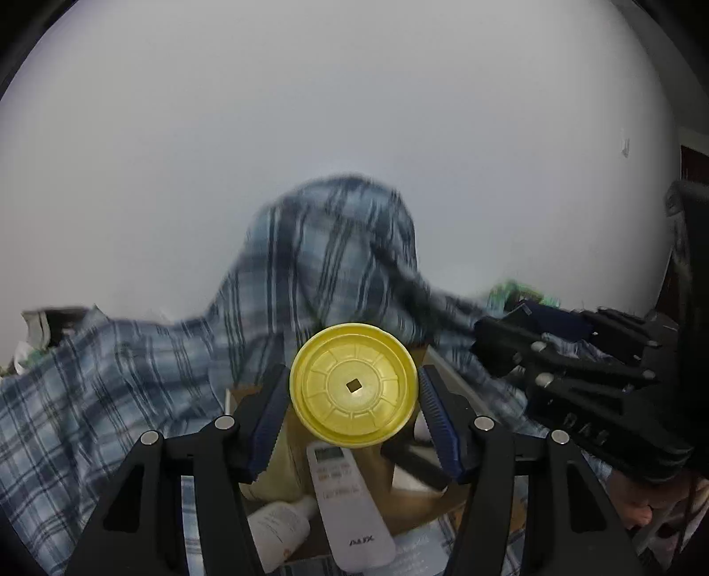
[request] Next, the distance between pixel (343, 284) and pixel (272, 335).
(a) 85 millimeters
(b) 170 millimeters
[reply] a
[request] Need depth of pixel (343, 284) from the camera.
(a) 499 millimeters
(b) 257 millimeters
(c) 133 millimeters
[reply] b
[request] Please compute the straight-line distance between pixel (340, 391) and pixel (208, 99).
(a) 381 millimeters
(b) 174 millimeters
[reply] a
